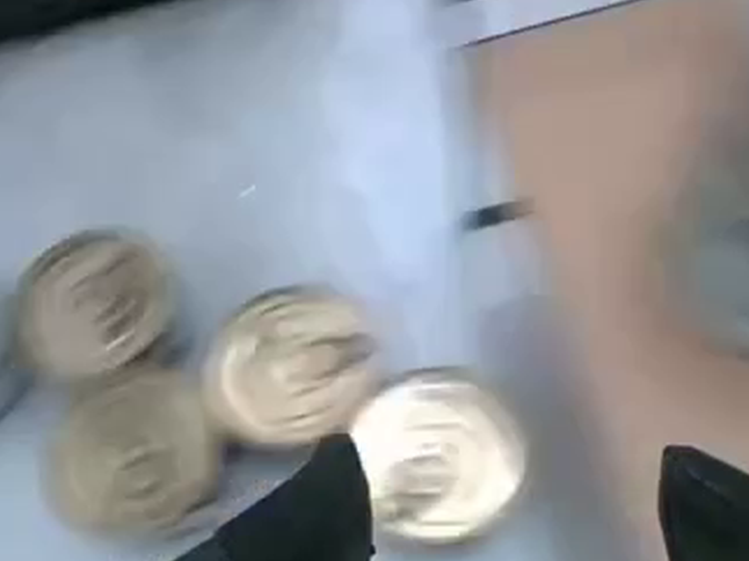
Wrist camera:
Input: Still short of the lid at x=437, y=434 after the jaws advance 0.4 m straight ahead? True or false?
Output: False
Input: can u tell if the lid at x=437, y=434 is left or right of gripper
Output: Left
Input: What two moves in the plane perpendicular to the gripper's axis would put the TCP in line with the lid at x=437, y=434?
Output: 0.019 m to the left and 0.113 m down
